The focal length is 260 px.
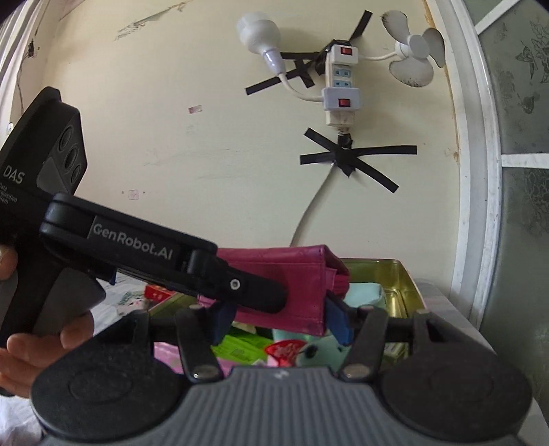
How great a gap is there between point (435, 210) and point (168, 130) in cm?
60.4

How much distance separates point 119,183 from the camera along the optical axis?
55.9cm

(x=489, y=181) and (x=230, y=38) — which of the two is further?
(x=230, y=38)

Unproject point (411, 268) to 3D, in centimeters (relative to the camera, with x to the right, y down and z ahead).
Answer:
(27.3, 6.7, 48.5)

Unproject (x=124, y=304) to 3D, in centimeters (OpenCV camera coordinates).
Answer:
(-27.3, 11.7, 37.6)

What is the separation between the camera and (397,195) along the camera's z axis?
0.461 m

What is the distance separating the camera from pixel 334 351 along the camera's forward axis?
0.184m

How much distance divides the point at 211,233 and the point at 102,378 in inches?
20.15

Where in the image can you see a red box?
[157, 291]

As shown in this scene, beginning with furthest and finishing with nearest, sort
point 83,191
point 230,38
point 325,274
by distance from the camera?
1. point 83,191
2. point 230,38
3. point 325,274

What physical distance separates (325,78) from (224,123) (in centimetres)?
22.3

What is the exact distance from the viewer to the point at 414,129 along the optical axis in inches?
16.75

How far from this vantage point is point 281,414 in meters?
0.043

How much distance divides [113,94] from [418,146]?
767 mm

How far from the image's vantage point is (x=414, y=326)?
0.077 meters

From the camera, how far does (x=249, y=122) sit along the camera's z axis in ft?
1.566

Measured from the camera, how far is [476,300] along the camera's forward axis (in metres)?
0.418

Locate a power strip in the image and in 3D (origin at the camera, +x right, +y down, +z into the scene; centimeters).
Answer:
[340,89], at (10.1, -24.9, 37.3)

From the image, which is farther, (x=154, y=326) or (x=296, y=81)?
(x=296, y=81)
